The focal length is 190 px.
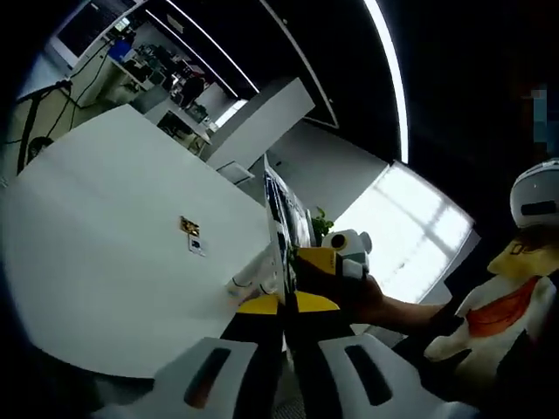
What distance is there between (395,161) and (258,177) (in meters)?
2.751

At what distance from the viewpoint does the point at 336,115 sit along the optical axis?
10.562 feet

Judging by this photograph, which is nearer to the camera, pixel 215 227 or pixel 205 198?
pixel 215 227

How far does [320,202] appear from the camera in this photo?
10.084ft

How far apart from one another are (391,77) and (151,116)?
2.668 metres

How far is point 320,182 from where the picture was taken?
10.616 feet

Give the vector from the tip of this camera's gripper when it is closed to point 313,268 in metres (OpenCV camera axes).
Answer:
(0.029, 0.004, 0.038)

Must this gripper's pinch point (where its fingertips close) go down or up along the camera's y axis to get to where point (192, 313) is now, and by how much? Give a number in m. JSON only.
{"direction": "down", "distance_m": 0.134}

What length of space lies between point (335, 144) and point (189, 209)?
3430 millimetres

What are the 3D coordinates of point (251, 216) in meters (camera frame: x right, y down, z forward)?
(-0.199, 0.043, 1.143)

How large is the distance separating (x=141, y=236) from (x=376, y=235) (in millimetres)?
2741

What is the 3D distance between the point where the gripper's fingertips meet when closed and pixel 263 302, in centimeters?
3.4

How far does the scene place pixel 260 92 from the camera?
2972 mm

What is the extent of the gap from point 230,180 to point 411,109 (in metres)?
2.377

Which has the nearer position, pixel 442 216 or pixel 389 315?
pixel 389 315

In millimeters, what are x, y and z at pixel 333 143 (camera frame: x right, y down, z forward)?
(988, -1314, 3460)

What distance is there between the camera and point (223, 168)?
53.98 inches

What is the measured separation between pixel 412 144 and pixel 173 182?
3.034 metres

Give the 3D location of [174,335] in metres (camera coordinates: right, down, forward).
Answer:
(-0.165, 0.190, 0.192)

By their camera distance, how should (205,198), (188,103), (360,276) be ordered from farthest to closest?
1. (188,103)
2. (205,198)
3. (360,276)

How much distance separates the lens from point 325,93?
278.1 centimetres

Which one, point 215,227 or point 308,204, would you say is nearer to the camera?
point 215,227

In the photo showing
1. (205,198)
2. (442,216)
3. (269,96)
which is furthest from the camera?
(269,96)

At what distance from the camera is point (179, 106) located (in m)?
2.891

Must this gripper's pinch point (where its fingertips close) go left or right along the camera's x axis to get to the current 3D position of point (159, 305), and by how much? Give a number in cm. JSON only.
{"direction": "left", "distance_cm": 19.4}

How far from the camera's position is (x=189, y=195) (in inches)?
24.50

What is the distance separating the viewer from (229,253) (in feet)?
1.798
